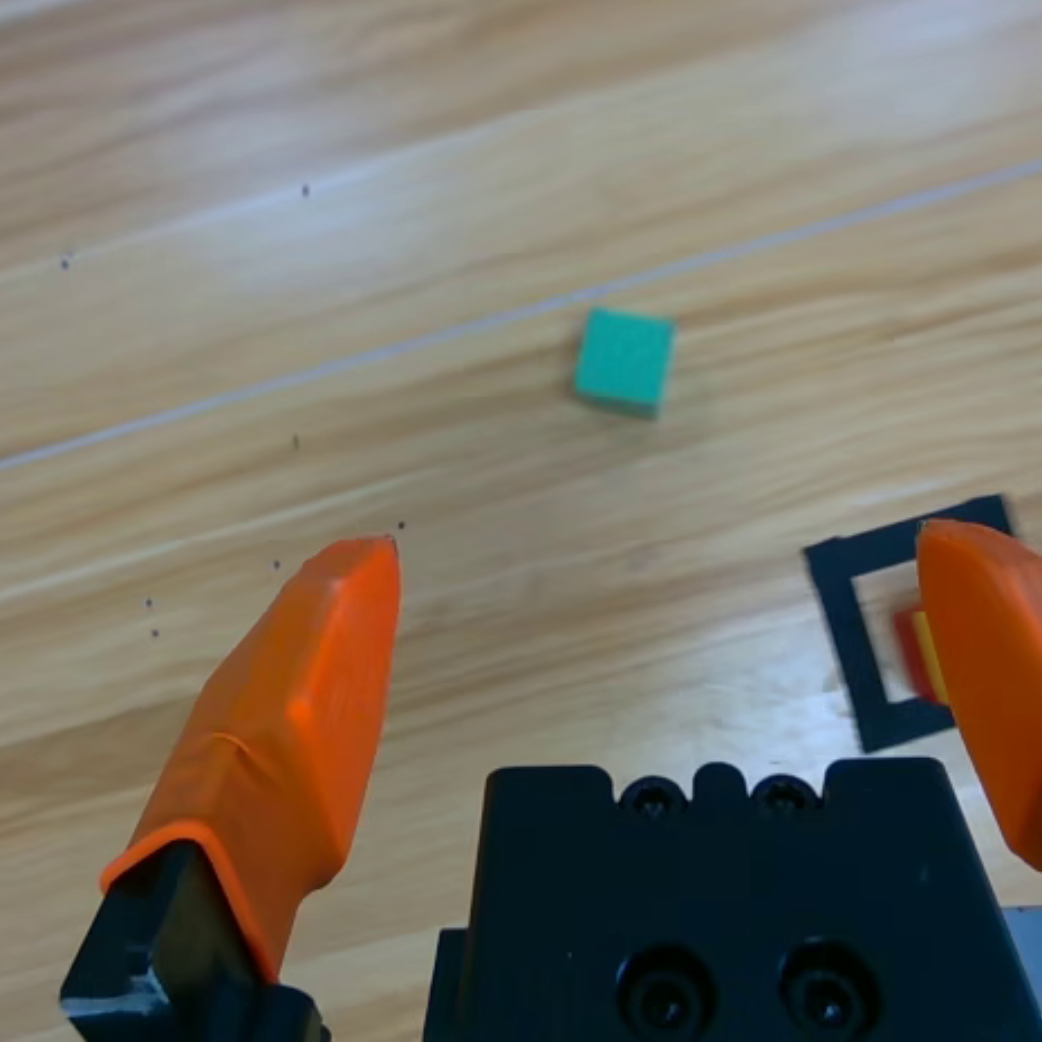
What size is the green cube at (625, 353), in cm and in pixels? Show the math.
True size ≈ 4.3 cm
Edge pixels: (616, 408), (633, 315)
Size in the image = sqrt((633 - 616)^2 + (408 - 315)^2) = 95 px
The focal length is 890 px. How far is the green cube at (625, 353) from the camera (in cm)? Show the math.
Distance = focal length * true size / size in the image = 890 * 4.3 / 95 = 40.3 cm
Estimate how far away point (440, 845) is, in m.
0.428
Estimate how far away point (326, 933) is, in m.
0.427
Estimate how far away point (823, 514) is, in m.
0.433
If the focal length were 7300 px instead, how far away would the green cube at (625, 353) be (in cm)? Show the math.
Distance = focal length * true size / size in the image = 7300 * 4.3 / 95 = 330.4 cm
